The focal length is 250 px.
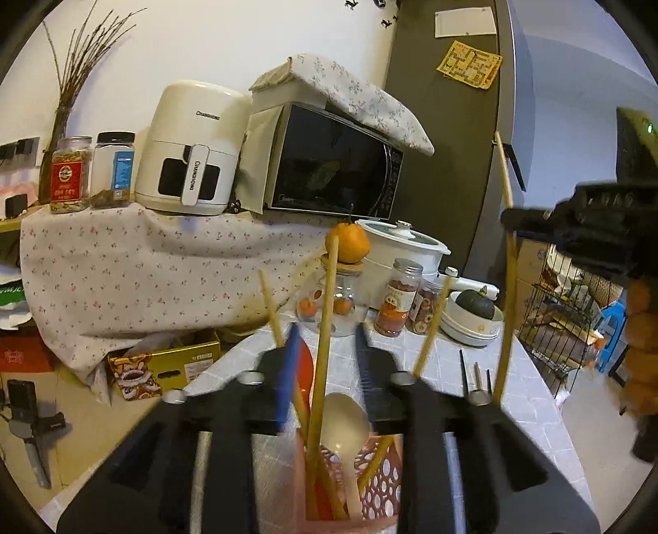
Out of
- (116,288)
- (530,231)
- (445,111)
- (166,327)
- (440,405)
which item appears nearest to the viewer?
(440,405)

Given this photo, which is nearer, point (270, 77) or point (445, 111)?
point (270, 77)

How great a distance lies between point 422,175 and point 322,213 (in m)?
0.520

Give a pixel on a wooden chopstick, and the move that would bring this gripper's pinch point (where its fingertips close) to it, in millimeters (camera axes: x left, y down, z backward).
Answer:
(323, 349), offset (3, 10, -4)

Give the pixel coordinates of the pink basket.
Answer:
[381,489]

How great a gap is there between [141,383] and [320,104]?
2.464 ft

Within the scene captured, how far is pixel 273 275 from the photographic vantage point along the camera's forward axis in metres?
0.646

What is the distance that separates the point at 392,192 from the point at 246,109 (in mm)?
509

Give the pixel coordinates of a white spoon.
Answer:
(341, 427)

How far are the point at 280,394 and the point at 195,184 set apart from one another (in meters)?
0.444

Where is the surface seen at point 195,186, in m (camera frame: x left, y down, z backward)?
(0.246, -0.152, -0.403)

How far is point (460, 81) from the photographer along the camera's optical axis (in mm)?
680

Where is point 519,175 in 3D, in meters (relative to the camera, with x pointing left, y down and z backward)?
(-0.871, -0.428, -0.855)

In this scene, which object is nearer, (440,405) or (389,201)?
(440,405)

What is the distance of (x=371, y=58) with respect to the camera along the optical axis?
2.866 ft

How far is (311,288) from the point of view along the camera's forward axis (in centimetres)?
47.8

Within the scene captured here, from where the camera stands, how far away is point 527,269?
112.9 cm

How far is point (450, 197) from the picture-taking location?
2.721 ft

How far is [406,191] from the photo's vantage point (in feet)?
3.165

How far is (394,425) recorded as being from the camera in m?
0.066
